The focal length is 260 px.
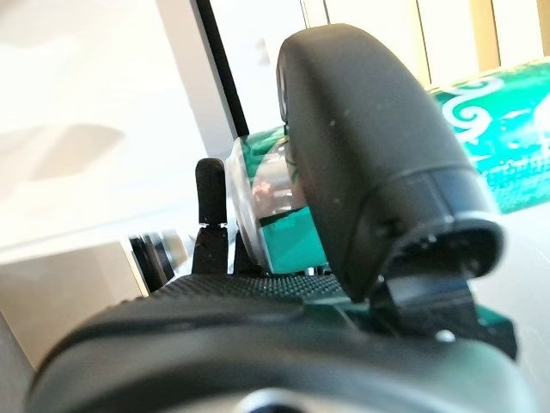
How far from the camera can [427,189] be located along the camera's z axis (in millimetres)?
43

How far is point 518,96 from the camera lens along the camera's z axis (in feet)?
0.29

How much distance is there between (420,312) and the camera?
0.05m

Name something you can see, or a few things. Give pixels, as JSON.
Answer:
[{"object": "can", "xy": [506, 129]}]

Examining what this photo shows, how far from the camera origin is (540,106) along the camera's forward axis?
8.7 centimetres

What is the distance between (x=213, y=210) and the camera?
0.433ft

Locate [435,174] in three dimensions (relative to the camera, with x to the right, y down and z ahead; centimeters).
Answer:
(2.7, -0.5, 4.4)

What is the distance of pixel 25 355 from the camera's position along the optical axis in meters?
0.56

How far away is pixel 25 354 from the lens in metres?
0.56

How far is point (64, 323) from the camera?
0.51 meters
